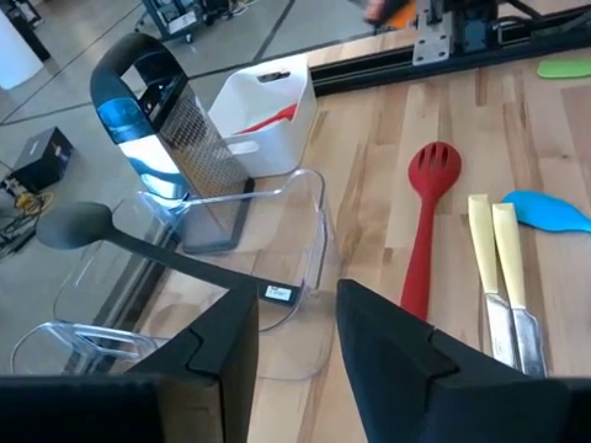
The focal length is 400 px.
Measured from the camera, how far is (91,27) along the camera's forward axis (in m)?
5.13

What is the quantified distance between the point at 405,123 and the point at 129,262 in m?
0.41

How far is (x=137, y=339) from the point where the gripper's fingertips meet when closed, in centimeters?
24.2

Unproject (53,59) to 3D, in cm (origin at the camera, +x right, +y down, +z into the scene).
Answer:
(-320.0, -214.5, 499.4)

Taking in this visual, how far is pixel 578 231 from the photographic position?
1.185 feet

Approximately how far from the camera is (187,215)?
1.508 ft

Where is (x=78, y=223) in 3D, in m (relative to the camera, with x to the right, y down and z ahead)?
(-0.240, 0.002, 0.420)

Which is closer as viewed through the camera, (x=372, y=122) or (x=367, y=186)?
(x=367, y=186)

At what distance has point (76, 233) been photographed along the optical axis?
1.358ft

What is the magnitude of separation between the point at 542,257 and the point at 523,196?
70 mm

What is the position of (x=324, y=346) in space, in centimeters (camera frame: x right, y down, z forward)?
(2.5, 11.3, 36.1)

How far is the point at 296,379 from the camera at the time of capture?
347mm

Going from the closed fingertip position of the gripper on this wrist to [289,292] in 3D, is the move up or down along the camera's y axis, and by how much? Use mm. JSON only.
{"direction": "down", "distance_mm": 49}

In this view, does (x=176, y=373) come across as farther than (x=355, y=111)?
No

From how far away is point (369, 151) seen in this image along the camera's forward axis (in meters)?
0.53

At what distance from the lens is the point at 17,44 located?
452.6cm

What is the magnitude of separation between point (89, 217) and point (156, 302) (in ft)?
0.42

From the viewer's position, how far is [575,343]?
0.30 m

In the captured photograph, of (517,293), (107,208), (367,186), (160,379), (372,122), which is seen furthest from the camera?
(372,122)

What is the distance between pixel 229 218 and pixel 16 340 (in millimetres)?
1895

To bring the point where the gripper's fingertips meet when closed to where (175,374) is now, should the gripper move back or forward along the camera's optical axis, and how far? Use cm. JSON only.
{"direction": "back", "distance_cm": 5.2}

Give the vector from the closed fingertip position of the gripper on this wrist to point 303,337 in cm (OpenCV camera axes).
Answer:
(0.6, 8.9, 26.4)

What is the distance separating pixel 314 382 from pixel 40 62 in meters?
5.97

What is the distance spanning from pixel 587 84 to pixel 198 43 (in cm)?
385.8

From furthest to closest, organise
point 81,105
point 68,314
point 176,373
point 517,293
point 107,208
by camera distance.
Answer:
point 81,105 → point 107,208 → point 68,314 → point 517,293 → point 176,373

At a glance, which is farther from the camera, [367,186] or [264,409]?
[367,186]

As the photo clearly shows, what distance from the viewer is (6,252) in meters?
2.37
